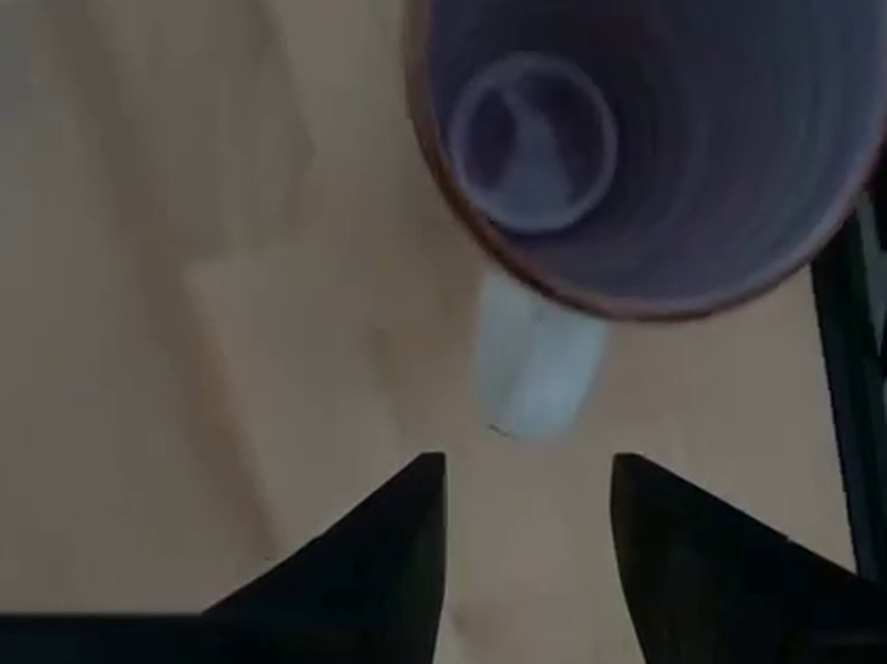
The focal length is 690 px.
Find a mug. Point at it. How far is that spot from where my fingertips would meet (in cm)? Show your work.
Where the fingertips would meet: at (542, 491), depth ≈ 11.0 cm
Mug: at (654, 132), depth ≈ 18.4 cm
Ahead = object depth - fingertip depth = 18.4 - 11.0 = 7.4 cm
Right of the fingertips ≈ 3.7 cm
Down from the fingertips ≈ -8.3 cm
Straight-line distance = sqrt(ahead^2 + right^2 + down^2) = sqrt(7.4^2 + 3.7^2 + (-8.3)^2) = 11.7 cm
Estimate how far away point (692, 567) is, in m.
0.076
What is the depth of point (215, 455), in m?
0.214
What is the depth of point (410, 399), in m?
0.220
